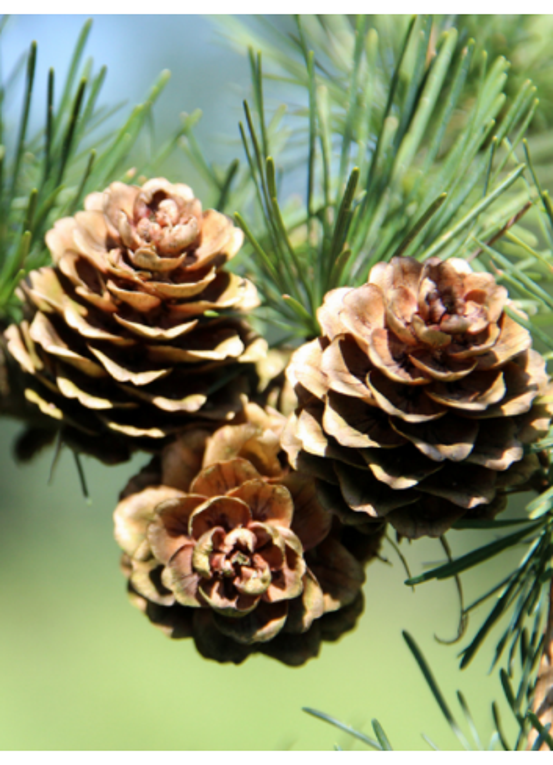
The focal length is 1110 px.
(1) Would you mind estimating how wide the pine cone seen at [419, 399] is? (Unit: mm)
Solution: 27 mm.
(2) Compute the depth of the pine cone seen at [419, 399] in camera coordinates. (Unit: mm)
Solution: 112 mm.
